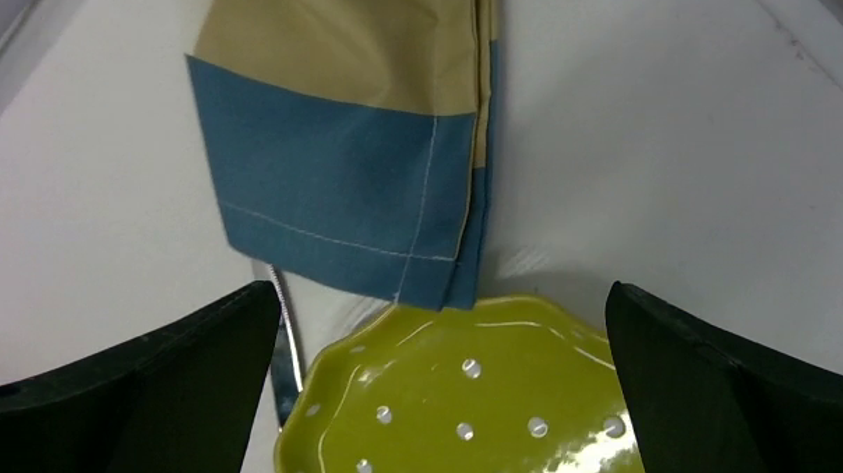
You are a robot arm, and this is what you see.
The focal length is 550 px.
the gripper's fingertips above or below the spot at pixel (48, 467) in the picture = Above.
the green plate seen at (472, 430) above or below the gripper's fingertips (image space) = Below.
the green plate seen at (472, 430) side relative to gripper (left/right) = Right.
